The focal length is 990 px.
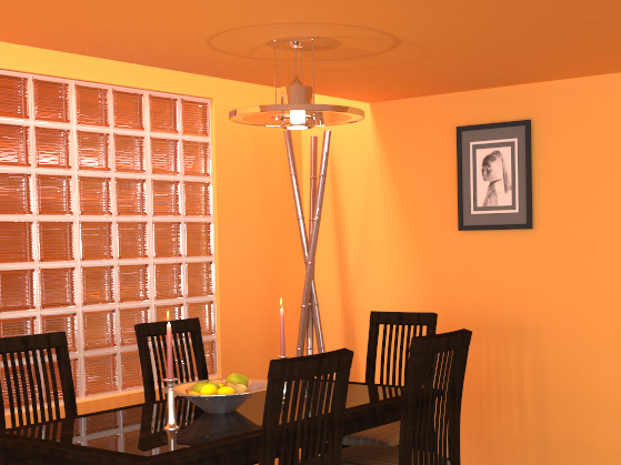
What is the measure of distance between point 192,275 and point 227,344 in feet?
1.20

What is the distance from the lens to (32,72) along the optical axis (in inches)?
148

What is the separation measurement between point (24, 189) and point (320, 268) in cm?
157

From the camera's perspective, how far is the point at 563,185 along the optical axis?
13.1ft

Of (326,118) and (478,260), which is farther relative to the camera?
(478,260)

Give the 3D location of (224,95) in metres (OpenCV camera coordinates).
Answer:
(-0.38, -0.61, 4.51)

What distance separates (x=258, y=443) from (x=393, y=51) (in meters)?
1.49

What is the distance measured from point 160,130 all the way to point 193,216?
401mm

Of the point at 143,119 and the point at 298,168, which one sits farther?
the point at 298,168

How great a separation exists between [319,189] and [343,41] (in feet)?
4.22

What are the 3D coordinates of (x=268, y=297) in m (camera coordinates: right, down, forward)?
(-0.20, 0.31, 4.69)

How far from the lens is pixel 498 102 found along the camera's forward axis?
4177 mm

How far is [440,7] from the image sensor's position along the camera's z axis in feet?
8.97

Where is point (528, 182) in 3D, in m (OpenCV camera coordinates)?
(0.91, -0.21, 4.06)

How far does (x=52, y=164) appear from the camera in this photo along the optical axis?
12.6 ft

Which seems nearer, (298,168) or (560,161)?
(560,161)

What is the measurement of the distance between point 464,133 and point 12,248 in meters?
1.90

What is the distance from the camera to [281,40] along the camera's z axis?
3.18 meters

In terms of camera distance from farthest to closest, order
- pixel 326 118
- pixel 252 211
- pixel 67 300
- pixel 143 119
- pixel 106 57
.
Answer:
pixel 252 211
pixel 143 119
pixel 67 300
pixel 106 57
pixel 326 118

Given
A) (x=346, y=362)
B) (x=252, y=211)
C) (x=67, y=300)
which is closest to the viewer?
(x=346, y=362)

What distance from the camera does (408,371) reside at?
8.98 feet

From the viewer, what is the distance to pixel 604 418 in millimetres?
3862

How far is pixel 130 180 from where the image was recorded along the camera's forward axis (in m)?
4.11
